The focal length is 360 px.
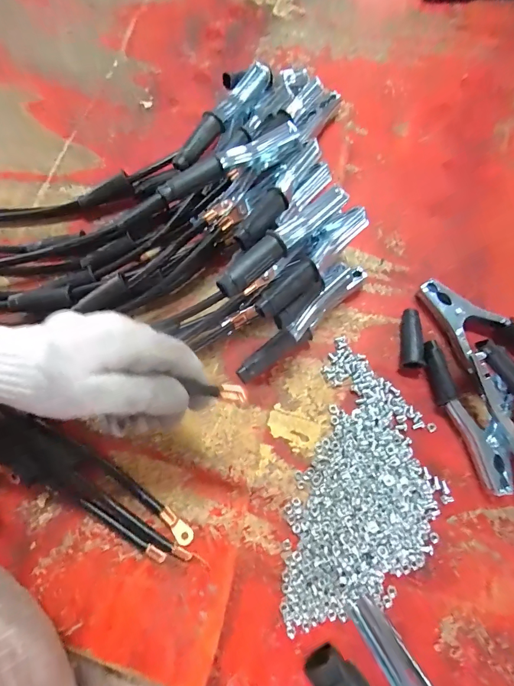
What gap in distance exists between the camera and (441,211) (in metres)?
0.427

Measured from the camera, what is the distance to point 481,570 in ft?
1.033

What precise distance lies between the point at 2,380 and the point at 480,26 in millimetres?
752

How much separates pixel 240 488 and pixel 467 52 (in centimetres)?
65.4

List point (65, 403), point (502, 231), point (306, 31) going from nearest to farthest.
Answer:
point (65, 403) → point (502, 231) → point (306, 31)

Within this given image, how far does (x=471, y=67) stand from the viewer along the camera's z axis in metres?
0.499

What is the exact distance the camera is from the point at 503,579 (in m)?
0.312

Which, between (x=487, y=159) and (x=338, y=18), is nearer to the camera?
(x=487, y=159)

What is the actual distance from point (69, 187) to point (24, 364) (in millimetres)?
319

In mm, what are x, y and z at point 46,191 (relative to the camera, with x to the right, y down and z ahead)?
(-256, -184, 438)

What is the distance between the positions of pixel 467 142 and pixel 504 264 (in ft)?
0.572

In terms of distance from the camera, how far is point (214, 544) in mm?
322

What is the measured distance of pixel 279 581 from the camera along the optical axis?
31.1cm

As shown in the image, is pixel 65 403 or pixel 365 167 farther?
pixel 365 167

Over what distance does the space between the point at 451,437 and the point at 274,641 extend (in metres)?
0.239

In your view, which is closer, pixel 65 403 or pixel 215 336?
pixel 65 403

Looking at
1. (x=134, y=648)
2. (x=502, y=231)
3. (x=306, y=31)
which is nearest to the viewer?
(x=134, y=648)

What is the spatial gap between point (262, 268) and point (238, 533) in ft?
0.769

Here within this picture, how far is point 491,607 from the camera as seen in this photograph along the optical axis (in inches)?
12.04

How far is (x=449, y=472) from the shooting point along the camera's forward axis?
337 mm

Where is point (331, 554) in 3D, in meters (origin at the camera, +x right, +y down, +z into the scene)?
(0.064, 0.182, 0.309)

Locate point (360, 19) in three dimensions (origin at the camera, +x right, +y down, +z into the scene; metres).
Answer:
(0.152, -0.475, 0.528)

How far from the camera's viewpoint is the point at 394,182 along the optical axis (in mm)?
445
